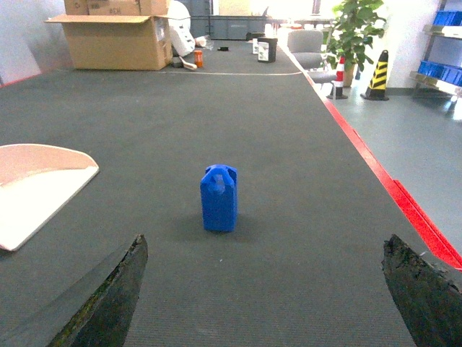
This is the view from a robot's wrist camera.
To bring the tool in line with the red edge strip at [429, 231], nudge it right.
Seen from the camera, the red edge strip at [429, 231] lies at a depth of 43 cm.
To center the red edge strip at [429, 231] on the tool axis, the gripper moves 27 cm to the right and 21 cm down.
